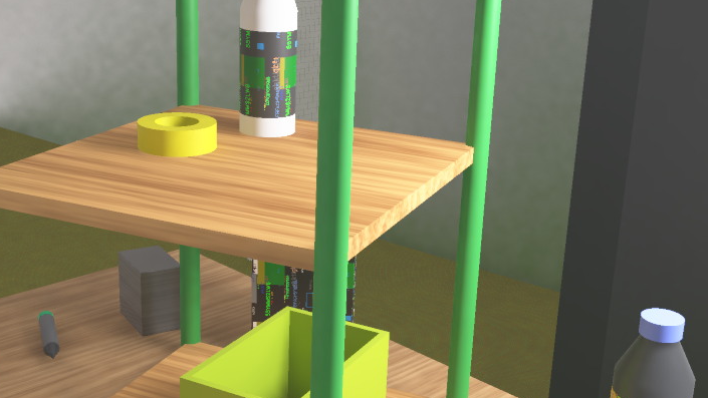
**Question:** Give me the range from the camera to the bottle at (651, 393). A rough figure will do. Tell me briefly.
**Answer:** Depth: 71 centimeters.

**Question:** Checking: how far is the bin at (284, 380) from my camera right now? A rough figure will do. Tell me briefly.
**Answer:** About 83 centimeters from the camera.

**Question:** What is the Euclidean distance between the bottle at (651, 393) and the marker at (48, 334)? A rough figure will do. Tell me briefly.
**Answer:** Best guess: 55 centimeters.

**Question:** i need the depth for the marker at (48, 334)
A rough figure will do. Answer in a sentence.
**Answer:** That's 95 centimeters.

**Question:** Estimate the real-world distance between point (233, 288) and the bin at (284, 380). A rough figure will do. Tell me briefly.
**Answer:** 30 centimeters or so.

